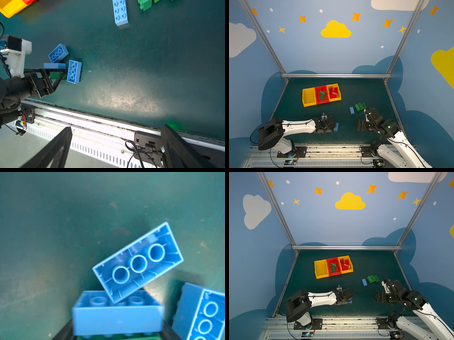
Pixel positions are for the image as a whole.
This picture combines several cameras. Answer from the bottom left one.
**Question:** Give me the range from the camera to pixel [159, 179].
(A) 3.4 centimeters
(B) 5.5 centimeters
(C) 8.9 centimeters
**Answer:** C

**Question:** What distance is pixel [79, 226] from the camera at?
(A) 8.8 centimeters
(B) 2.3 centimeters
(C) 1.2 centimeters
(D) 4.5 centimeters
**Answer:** A

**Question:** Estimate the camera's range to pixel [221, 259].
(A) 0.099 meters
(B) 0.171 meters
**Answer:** A

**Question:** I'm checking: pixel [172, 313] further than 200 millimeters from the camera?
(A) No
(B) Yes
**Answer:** A

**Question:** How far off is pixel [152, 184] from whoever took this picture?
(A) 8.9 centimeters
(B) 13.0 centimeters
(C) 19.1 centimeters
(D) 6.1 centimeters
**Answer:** A

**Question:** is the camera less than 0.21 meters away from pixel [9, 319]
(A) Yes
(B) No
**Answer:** A

